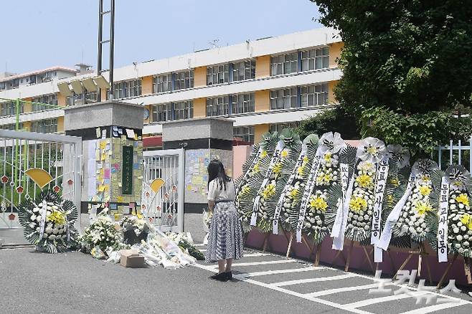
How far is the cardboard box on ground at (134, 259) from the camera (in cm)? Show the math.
Endpoints: (120, 258), (144, 258)
Physical size ≈ 36.6 cm
Apparent size = 144 − 120 = 24 px
Focal length ≈ 620 px
Distance = focal length × physical size ÷ apparent size = 620 × 36.6 ÷ 24 = 945.5 cm
